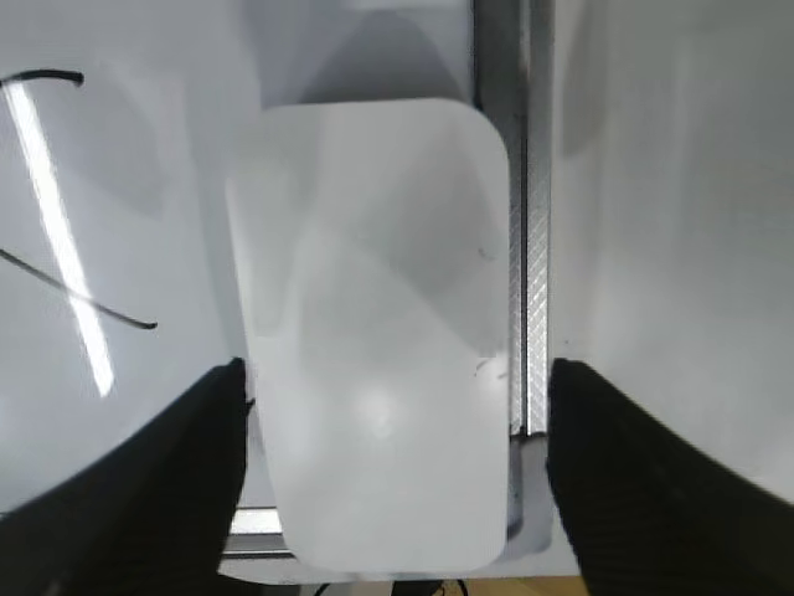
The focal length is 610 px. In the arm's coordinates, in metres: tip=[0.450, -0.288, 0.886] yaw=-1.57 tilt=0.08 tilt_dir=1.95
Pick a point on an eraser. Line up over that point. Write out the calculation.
Eraser: pixel (377, 337)
Spot straight below the gripper: (398, 351)
Gap right in the image ~ -0.004 m
Gap up in the image ~ 0.004 m
Image right, in the arm's axes = (cos(yaw), sin(yaw)) = (cos(-1.57), sin(-1.57)) = (0.001, -1.000)
Image up, in the arm's axes = (-sin(yaw), cos(yaw)) = (1.000, 0.001)
Move = gap right * image right + gap up * image up = -0.004 * (0.001, -1.000) + 0.004 * (1.000, 0.001) = (0.004, 0.004) m
Goal = tip + move = (0.450, -0.288) + (0.004, 0.004) = (0.454, -0.284) m
Length of the move = sqrt(0.004**2 + 0.004**2) = 0.006 m
Lined up before the move (within 0.02 m)? 0.006 < 0.02, so yes
